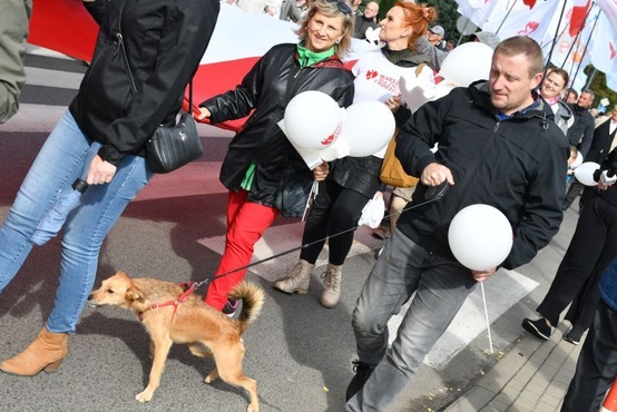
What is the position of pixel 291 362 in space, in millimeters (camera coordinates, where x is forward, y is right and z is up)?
(5137, -110, -983)

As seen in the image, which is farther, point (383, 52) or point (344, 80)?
point (383, 52)

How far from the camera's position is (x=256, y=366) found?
16.2 feet

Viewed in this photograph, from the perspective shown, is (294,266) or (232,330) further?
(294,266)

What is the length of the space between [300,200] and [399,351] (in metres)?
1.27

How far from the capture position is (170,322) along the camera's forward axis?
4.04 meters

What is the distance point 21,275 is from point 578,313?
197 inches

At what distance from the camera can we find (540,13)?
1392 cm

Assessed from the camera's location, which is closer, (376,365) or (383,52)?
(376,365)

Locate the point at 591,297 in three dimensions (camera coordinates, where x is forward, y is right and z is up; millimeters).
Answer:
(7339, 2502, -810)

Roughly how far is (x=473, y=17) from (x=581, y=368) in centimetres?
1039

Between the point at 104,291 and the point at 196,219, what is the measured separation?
3326 mm

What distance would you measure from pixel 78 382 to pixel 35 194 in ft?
3.30

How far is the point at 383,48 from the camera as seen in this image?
19.7ft

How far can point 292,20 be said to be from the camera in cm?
1451

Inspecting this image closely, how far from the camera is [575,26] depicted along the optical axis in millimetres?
14627

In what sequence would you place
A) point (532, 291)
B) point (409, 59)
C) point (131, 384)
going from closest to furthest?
point (131, 384)
point (409, 59)
point (532, 291)

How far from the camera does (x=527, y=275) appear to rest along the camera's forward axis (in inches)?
390

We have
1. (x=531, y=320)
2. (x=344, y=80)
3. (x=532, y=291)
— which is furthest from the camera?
(x=532, y=291)

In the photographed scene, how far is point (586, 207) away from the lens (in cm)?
716

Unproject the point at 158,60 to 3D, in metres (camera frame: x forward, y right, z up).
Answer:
(3.39, -0.63, 0.62)

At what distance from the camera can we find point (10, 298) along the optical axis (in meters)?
4.53

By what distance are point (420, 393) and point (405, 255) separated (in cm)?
158
